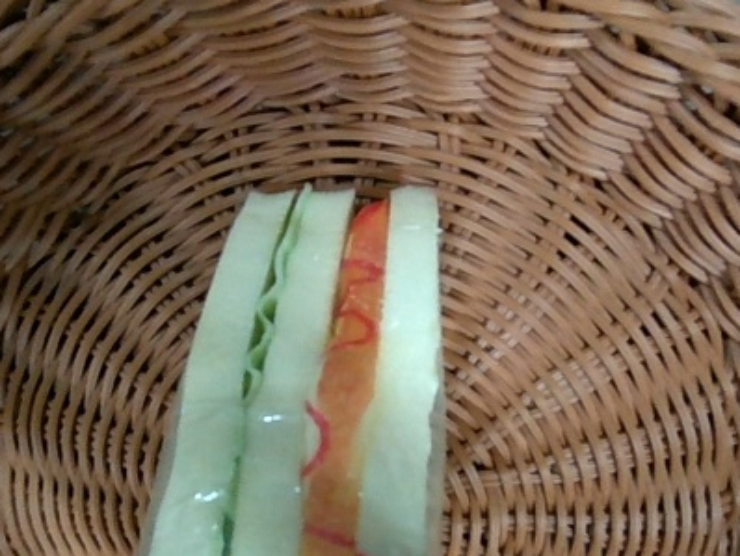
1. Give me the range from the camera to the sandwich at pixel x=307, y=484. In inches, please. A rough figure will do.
5 inches
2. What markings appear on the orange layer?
Curved red lines
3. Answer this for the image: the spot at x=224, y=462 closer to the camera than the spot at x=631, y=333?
yes
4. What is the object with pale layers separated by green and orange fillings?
It is a sandwich, possibly a toy or replica, in clear wrapping.
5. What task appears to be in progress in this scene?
The task appears to involve picking up an item from a container or placing it there, although the exact action is unclear.
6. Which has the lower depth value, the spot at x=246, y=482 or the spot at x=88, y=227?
the spot at x=246, y=482
